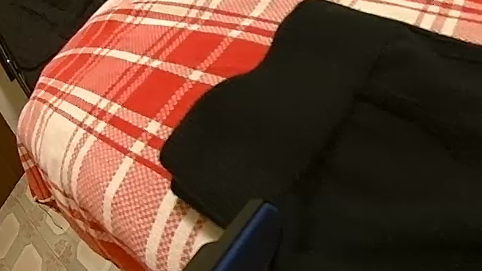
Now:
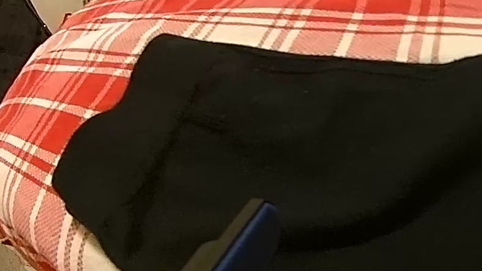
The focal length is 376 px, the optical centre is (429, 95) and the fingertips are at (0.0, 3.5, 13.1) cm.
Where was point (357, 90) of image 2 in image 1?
out of view
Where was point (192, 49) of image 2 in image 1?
[358, 19]
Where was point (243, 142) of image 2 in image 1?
[442, 132]
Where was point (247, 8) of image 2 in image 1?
out of view
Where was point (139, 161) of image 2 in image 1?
[303, 141]
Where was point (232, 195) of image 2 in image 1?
[432, 190]
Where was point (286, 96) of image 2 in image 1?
out of view
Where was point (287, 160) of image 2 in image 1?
out of view
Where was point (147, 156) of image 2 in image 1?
[314, 135]
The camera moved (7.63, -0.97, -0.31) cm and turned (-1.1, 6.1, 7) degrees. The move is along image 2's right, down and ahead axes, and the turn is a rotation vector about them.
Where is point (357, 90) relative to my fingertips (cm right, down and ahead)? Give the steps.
Same point in image 1: out of view, so can't triangulate
Depth by eye ≈ 18.4 cm
Right of the camera = (x − centre x) × depth ÷ focal length = (357 − 429) × 18.4 ÷ 376 = -3.5 cm
Down from the camera = (y − centre y) × depth ÷ focal length = (90 − 95) × 18.4 ÷ 376 = -0.2 cm
Offset = (right, down, depth) − fingertips = (-3.5, -0.2, 18.4) − (0.0, 3.5, 13.1) = (-3.5, -3.7, 5.3) cm
Between the fingers? no
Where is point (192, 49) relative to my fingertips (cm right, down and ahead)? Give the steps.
Same point in image 1: (358, 19)
Lens distortion: too large to triangulate
Depth by eye ≈ 18.5 cm
Right of the camera ≈ -13.7 cm
Down from the camera ≈ -2.7 cm
Offset = (right, down, depth) − fingertips = (-13.7, -2.7, 18.5) − (0.0, 3.5, 13.1) = (-13.7, -6.2, 5.4) cm
Between the fingers? no
